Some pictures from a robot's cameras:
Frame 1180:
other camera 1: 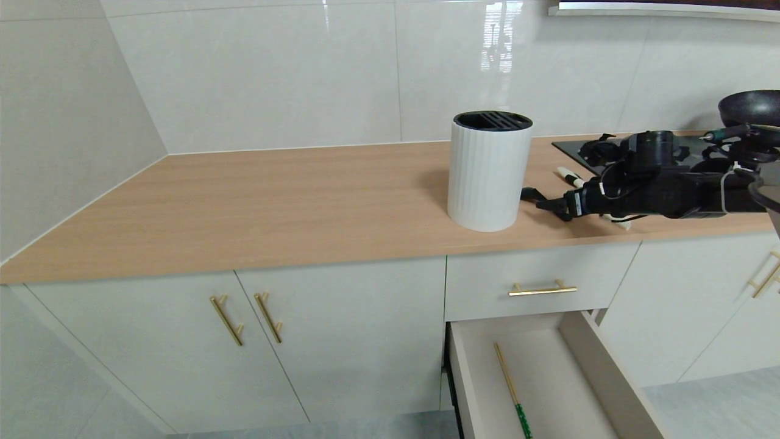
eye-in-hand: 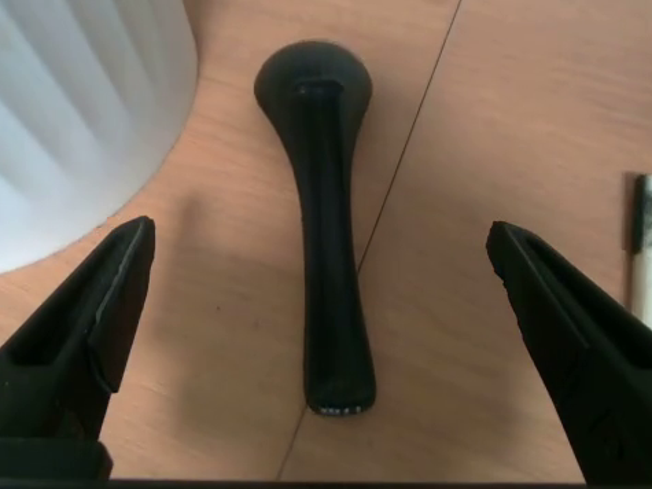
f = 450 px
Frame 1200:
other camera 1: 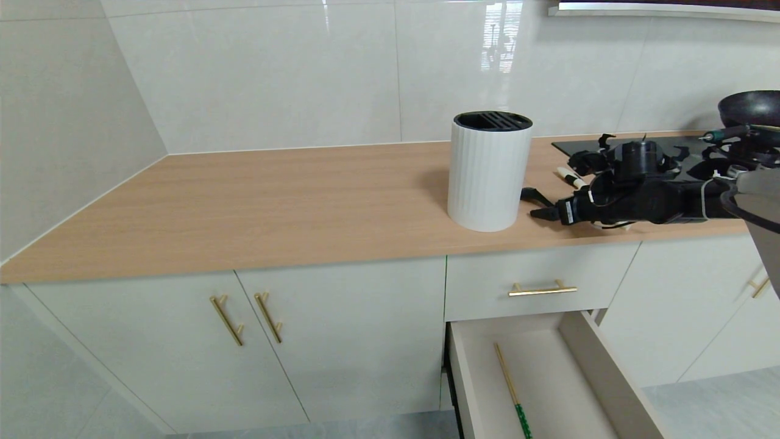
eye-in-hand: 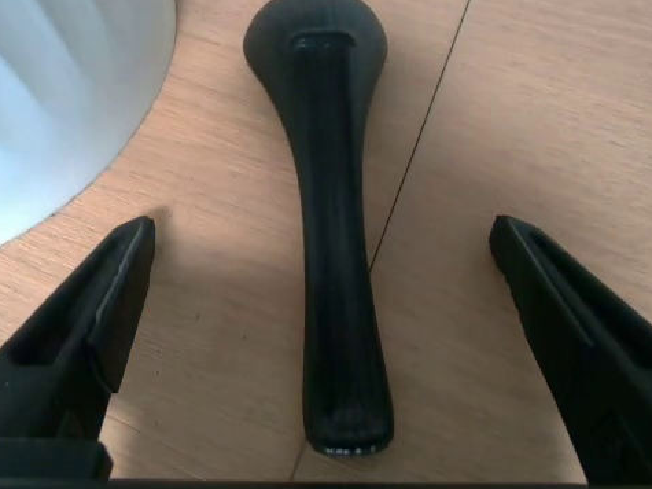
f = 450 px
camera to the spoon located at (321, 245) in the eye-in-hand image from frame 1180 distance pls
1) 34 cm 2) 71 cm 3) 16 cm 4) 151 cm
3)
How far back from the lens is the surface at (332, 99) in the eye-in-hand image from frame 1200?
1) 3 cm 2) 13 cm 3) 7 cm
2)
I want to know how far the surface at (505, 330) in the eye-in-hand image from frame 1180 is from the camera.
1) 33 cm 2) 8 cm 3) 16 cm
3)
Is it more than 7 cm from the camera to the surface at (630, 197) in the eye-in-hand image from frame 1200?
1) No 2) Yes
2)
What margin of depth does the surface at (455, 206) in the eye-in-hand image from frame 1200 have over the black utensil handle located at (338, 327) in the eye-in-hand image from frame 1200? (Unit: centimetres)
3 cm
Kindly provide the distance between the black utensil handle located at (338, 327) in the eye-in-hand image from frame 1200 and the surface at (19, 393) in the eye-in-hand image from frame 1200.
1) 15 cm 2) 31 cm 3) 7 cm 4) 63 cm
3)
